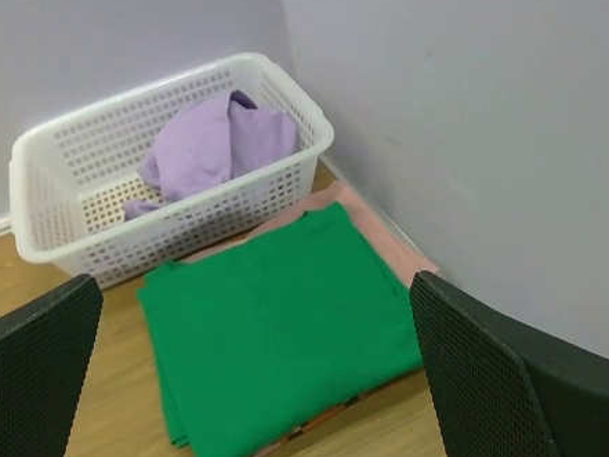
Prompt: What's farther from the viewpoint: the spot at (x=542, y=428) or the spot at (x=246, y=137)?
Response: the spot at (x=246, y=137)

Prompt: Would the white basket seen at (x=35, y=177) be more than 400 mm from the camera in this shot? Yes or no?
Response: yes

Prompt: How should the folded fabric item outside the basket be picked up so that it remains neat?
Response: It should be supported from underneath and lifted slowly while being kept level, so that the folds do not come undone.

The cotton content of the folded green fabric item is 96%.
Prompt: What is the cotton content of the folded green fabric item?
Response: The cotton content of the folded green fabric item is 96%.

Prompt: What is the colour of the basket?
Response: The basket is white.

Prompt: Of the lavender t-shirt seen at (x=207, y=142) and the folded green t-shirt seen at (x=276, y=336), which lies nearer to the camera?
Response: the folded green t-shirt

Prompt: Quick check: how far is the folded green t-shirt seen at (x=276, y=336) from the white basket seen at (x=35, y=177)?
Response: 355 mm

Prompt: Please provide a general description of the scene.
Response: A plastic basket holding a crumpled lavender cloth stands on a wooden surface beside a plain grey wall. In front of it, a neatly folded green cloth item lies on top of a pinkish fabric. Two dark gripper fingers are visible at the lower left and lower right edges of the view.

